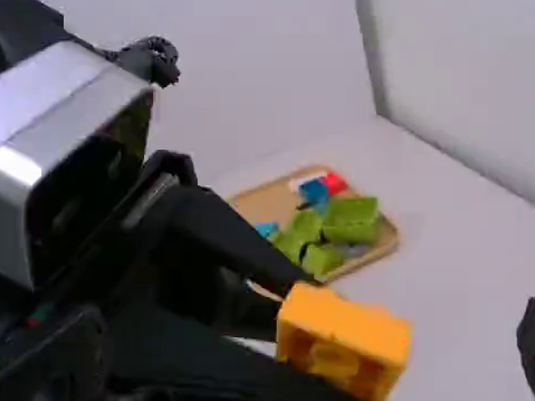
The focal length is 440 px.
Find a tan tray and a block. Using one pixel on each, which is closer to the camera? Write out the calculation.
Tan tray: pixel (268, 202), depth ≈ 70.4 cm
Block: pixel (350, 343), depth ≈ 10.4 cm
Depths: 10.4 < 70.4
Closer: block
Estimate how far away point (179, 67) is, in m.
0.756
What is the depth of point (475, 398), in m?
0.359
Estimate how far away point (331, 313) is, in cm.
11.1
